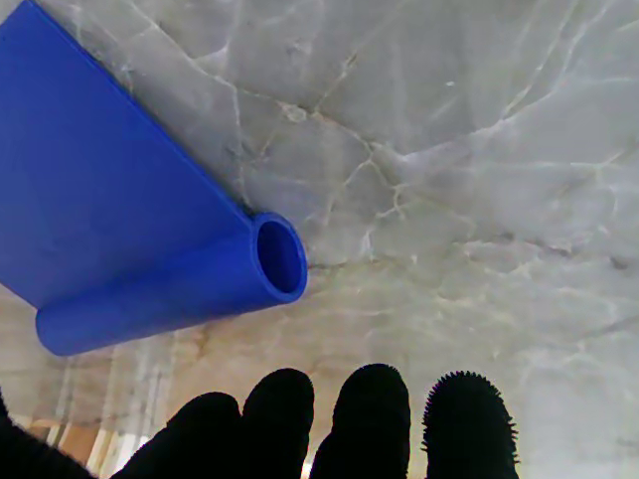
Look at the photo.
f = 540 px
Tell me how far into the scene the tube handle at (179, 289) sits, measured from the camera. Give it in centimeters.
About 15.9 centimeters.

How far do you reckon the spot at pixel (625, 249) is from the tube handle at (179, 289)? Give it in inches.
They're about 4.9 inches apart.

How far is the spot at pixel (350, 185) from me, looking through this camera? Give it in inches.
5.9 inches from the camera.

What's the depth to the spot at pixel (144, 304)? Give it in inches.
6.6 inches from the camera.

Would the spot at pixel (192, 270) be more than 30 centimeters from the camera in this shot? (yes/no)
No

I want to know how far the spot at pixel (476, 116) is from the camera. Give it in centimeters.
The spot at pixel (476, 116) sits about 13.0 centimeters away.

